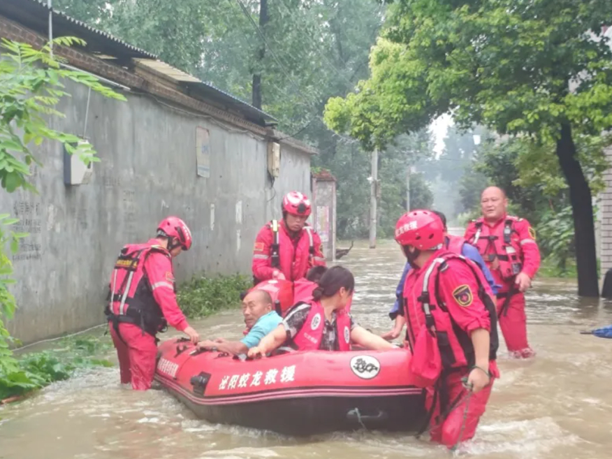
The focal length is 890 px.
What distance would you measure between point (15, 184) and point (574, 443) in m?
3.83

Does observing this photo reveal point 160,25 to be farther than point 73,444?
Yes

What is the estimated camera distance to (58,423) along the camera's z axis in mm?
6411

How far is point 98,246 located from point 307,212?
410cm

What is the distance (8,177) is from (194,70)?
24130 mm

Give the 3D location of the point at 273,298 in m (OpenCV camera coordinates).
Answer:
(-0.26, 0.55, 7.00)

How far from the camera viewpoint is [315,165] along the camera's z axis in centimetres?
4612

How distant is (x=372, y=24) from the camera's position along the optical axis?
44.4m

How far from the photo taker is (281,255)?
8.01 metres

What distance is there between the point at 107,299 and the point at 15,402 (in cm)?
107

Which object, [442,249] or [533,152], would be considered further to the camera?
[533,152]

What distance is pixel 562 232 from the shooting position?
21362 mm

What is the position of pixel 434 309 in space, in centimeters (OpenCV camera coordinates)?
(71, 45, 491)

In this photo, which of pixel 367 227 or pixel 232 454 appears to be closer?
pixel 232 454

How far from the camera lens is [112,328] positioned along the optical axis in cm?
705

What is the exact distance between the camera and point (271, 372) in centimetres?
561

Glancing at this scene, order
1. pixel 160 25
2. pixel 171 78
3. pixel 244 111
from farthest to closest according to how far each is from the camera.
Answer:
1. pixel 160 25
2. pixel 244 111
3. pixel 171 78

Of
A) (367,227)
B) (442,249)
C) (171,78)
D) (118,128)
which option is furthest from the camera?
(367,227)

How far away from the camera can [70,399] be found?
716 cm

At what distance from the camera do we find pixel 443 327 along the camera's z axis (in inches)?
193

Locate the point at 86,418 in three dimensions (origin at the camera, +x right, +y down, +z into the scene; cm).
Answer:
(-163, 140, 659)

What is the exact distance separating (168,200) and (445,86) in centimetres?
456

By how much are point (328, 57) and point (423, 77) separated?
28.2 metres
